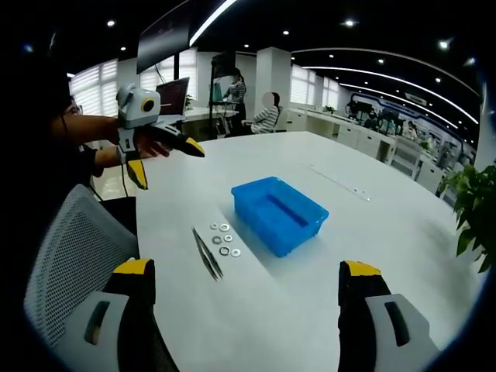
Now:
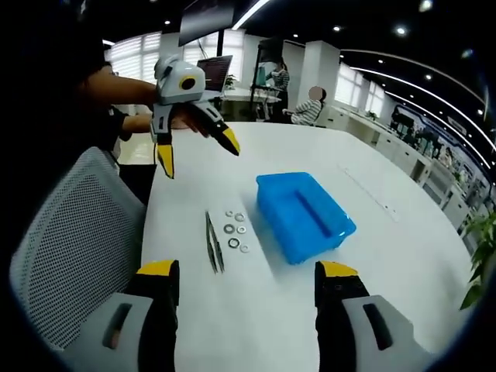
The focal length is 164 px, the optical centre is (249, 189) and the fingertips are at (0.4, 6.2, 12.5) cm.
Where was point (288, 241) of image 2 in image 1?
[272, 238]
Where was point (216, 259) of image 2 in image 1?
[213, 268]
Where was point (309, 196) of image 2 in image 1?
[281, 196]
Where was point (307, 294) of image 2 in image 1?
[300, 281]
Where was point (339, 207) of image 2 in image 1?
[309, 199]
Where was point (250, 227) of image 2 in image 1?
[235, 234]
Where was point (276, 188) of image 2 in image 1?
[250, 196]
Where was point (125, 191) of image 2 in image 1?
[115, 223]
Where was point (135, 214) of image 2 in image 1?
[128, 245]
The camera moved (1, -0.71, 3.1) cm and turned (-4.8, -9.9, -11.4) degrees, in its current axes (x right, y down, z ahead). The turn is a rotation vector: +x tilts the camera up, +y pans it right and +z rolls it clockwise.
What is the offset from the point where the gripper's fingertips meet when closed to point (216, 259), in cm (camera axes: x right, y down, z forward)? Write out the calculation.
Same point in image 1: (213, 268)
Lens distortion: too large to triangulate
Depth ≈ 21.7 cm
Right of the camera ≈ -4.8 cm
Down from the camera ≈ 10.1 cm
Offset = (right, down, depth) - fingertips = (-4.8, 10.1, 21.7) - (0.4, 6.2, 12.5) = (-5.2, 3.9, 9.2) cm
Would the fingertips close on that exact spot? no
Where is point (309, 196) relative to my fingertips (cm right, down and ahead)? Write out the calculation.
Same point in image 1: (281, 196)
Lens distortion: small
Corrected for the turn = (281, 196) rotated by (4.8, 9.9, 11.4) degrees = (311, 192)
Disparity in y = 192 - 196 = -4 px, too small to triangulate
Depth ≈ 33.0 cm
Right of the camera ≈ 12.8 cm
Down from the camera ≈ 1.5 cm
Offset = (right, down, depth) - fingertips = (12.8, 1.5, 33.0) - (0.4, 6.2, 12.5) = (12.4, -4.7, 20.5) cm
Would the fingertips close on that exact spot? no
